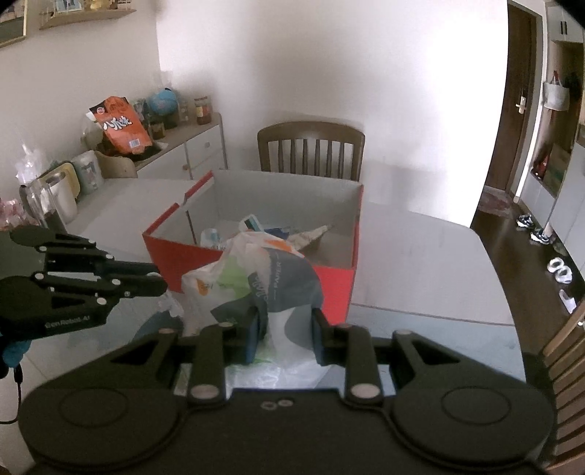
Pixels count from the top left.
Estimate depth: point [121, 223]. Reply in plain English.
21.9 inches.
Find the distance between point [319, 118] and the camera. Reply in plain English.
It's 42.7 inches away.
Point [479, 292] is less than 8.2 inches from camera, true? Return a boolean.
false
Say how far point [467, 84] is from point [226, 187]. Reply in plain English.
40.7 inches
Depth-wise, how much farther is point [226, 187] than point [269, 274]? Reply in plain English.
by 13.8 inches
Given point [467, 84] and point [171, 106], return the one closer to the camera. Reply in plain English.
Point [467, 84] is closer to the camera.
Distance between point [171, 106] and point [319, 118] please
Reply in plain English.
Around 28.1 inches.
